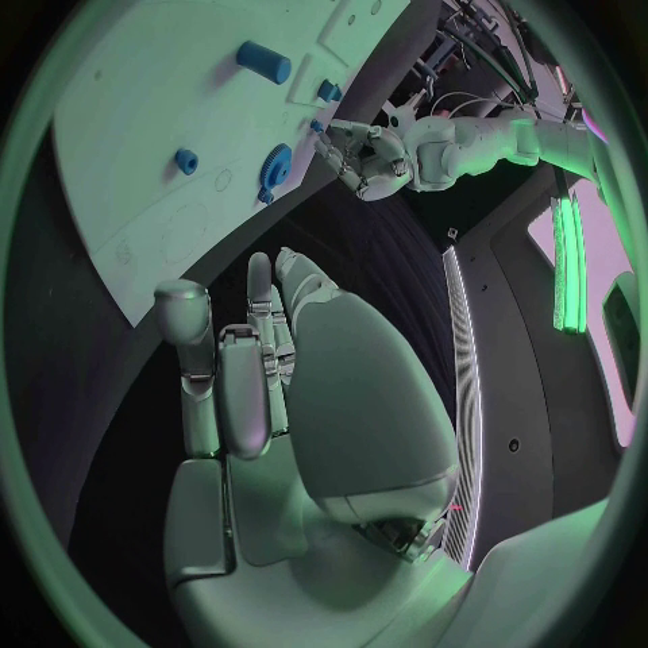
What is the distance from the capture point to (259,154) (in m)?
0.183

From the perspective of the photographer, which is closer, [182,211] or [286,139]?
[182,211]

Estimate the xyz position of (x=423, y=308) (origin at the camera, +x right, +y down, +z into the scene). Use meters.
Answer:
(0.919, -0.104, 1.445)

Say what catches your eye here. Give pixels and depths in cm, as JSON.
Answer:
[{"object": "gear", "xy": [277, 165], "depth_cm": 21.4}]

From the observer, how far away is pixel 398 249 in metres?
1.476

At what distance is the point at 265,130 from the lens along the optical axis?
0.514 ft

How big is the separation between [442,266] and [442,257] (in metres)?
0.346

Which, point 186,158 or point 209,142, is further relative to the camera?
point 209,142

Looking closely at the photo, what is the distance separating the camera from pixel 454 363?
5.390 feet

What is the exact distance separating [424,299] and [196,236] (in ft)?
5.799

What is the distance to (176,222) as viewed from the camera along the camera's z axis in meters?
0.131

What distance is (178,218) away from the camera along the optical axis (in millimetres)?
132

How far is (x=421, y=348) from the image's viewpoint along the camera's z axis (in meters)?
1.238

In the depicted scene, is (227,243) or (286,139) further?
(227,243)

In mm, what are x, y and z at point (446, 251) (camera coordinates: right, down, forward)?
(2218, -998, 2619)

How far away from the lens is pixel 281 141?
0.652 feet

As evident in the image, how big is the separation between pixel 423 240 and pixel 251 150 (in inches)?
100.47

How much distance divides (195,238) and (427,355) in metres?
1.508
